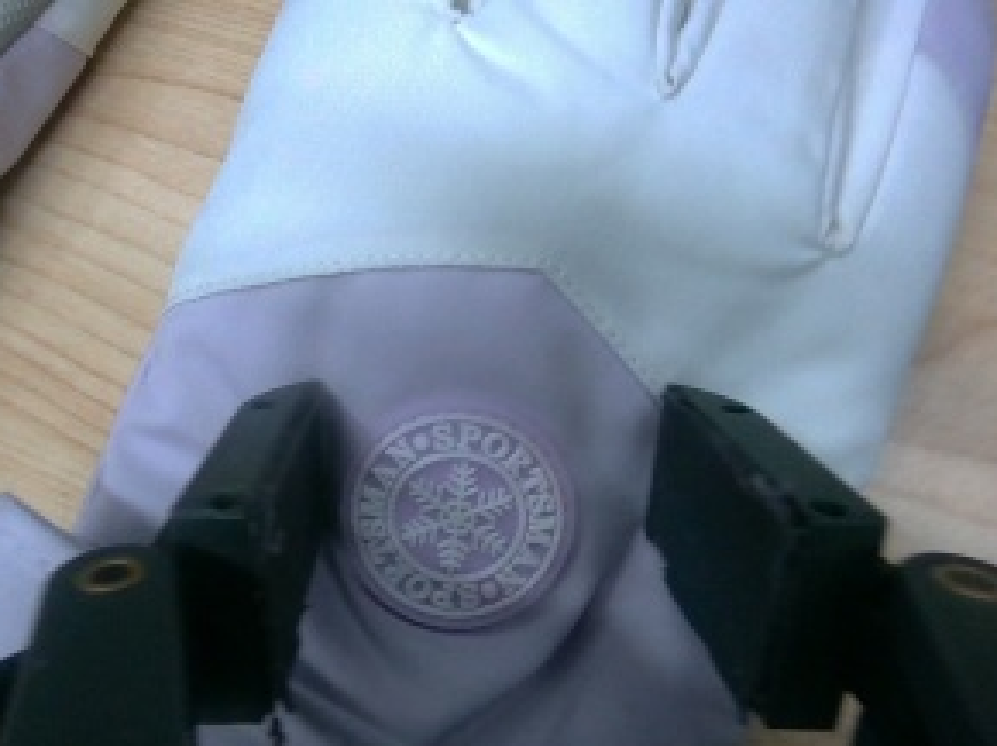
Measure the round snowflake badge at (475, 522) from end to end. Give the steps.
True size ≈ 2.7 cm
Endpoints: (348, 522), (565, 522)
Size in pixels = 565 - 348 = 217 px
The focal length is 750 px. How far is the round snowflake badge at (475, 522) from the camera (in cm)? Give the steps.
Depth = focal length · true size / size in pixels = 750 · 2.7 / 217 = 9.3 cm
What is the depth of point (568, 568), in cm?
9.3
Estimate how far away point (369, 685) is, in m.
0.09
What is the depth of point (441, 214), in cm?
9.4
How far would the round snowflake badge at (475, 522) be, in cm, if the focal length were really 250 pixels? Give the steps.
Depth = focal length · true size / size in pixels = 250 · 2.7 / 217 = 3.1 cm
